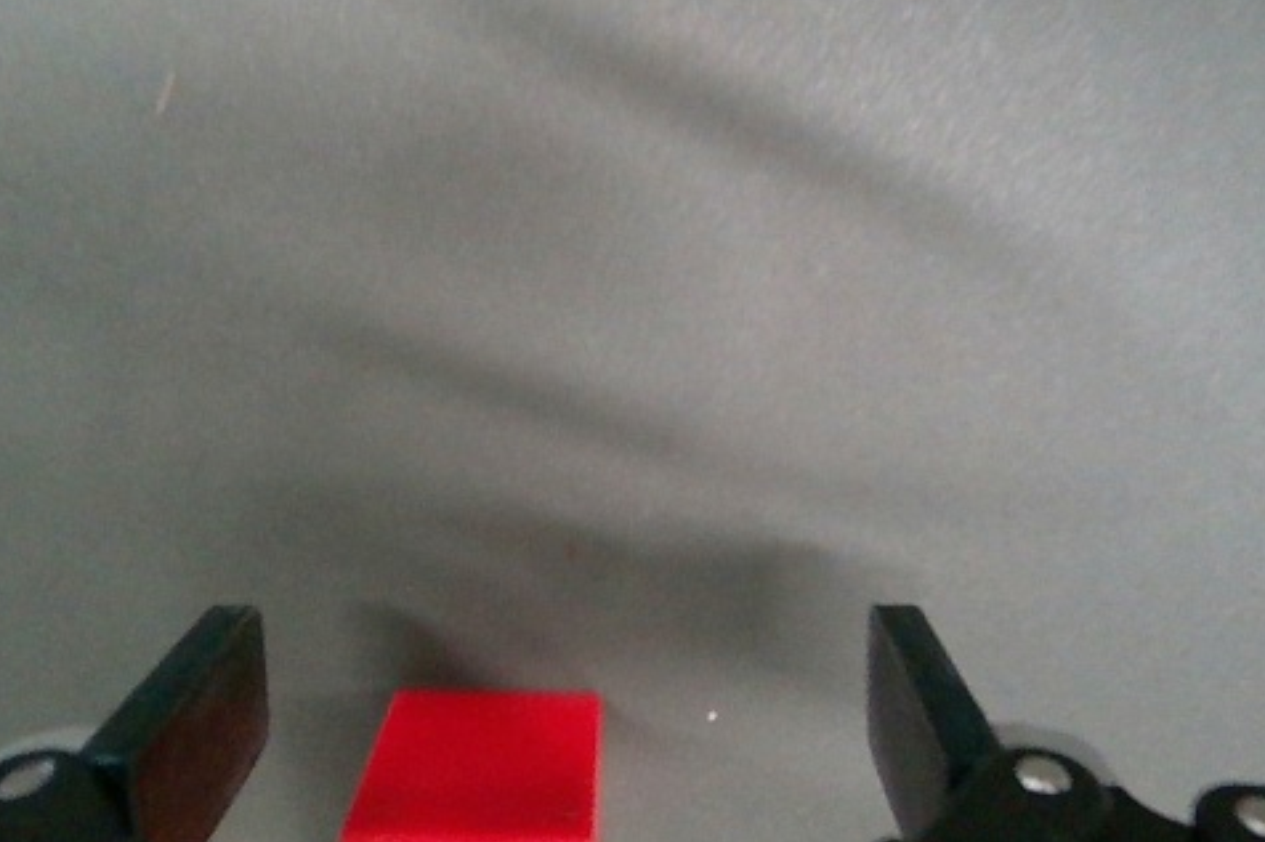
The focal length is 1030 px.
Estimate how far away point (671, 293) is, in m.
0.160
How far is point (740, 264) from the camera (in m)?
0.159
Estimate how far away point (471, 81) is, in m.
0.155
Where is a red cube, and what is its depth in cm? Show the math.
Position in the image: (474, 800)
Opposite edges: (352, 800), (599, 800)
Span in pixels = 599 - 352 = 247 px
Real span ≈ 3.5 cm
Distance = focal length · real span / span in pixels = 1030 · 3.5 / 247 = 14.6 cm
